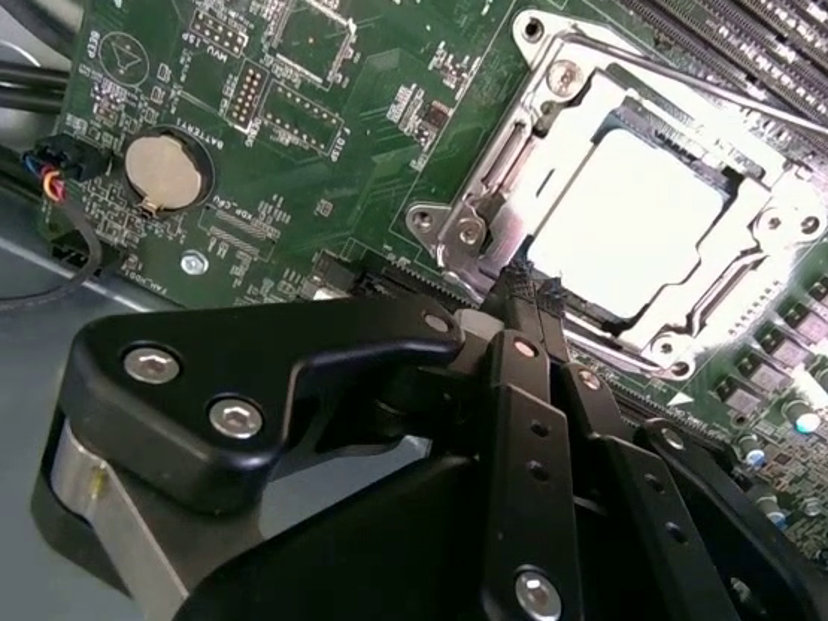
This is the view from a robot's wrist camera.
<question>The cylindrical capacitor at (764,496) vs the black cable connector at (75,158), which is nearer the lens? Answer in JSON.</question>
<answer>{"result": "black cable connector"}</answer>
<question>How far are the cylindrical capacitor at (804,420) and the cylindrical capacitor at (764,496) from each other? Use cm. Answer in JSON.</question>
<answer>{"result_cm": 4.1}</answer>
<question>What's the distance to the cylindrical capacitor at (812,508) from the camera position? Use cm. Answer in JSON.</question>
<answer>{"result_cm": 21.7}</answer>
